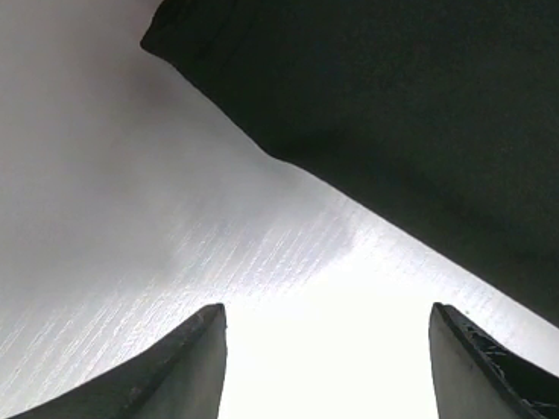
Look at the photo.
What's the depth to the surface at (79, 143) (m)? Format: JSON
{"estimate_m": 0.150}
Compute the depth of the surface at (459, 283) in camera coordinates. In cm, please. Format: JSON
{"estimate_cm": 19.0}
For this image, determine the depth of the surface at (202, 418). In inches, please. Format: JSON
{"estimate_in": 4.9}
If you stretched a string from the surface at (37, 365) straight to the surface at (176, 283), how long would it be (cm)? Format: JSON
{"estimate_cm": 4.3}
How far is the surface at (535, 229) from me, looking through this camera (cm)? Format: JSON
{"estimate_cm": 18.9}
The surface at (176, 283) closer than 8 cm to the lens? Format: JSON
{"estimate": false}
